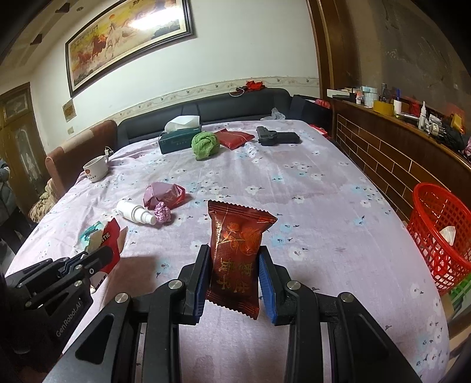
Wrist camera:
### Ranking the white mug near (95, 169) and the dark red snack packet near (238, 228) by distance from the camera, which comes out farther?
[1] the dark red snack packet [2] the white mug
[2] the white mug

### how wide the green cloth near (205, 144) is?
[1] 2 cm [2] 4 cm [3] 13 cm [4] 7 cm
[4] 7 cm

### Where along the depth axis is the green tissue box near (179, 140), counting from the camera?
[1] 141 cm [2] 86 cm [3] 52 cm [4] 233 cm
[3] 52 cm

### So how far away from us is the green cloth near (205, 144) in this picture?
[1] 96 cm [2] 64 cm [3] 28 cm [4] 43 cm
[4] 43 cm

